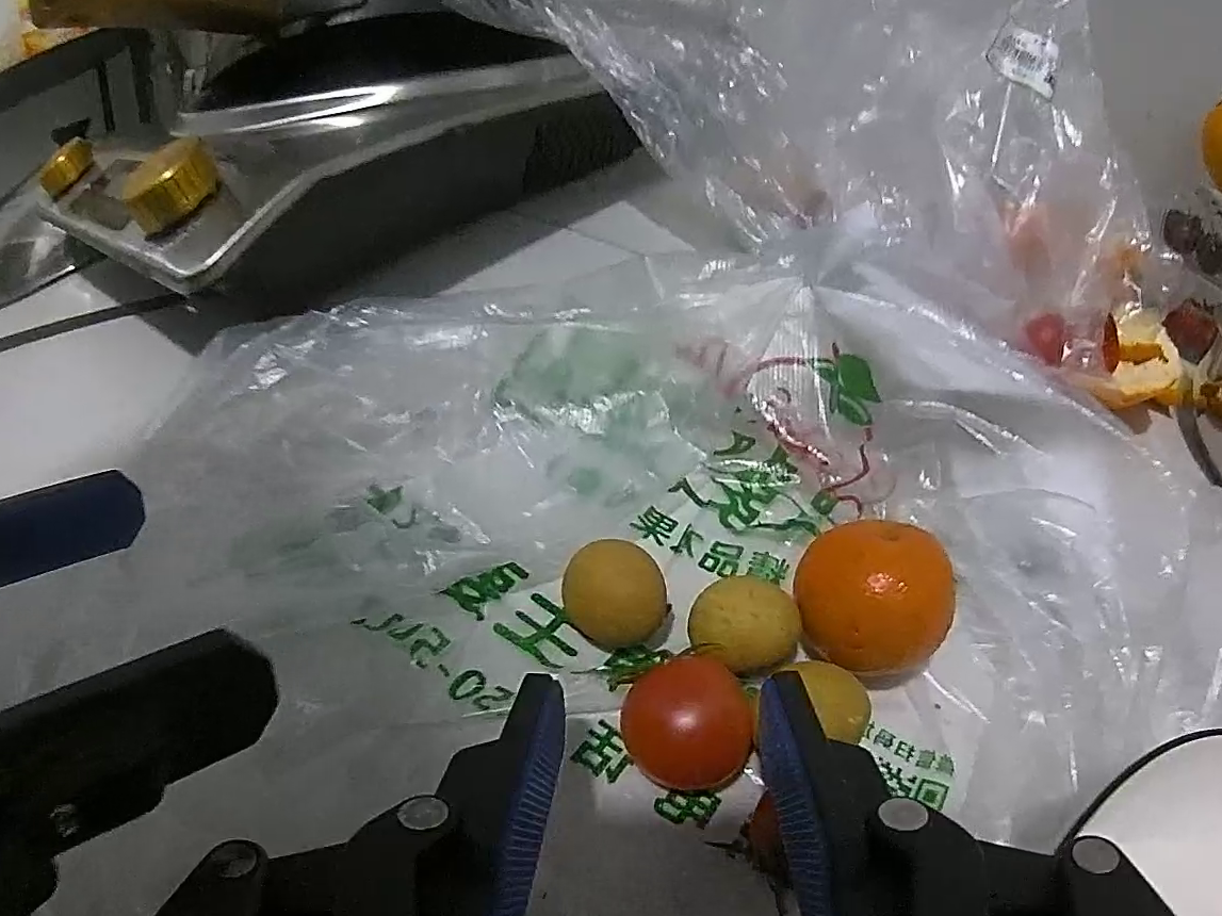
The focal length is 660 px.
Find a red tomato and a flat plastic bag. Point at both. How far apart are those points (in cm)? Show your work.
Red tomato: pixel (687, 735), depth ≈ 12.6 cm
Flat plastic bag: pixel (479, 483), depth ≈ 19.0 cm
Gap across the image ≈ 8.0 cm
Depth gap = 19.0 - 12.6 = 6.4 cm
Straight-line distance = √(gap across the image² + depth gap²) = √(8.0² + 6.4²) = 10.2 cm
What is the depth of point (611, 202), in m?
0.363
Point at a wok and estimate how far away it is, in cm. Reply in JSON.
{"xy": [333, 49], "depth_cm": 27.4}
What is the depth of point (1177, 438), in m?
0.263
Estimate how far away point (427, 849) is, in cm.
6.7
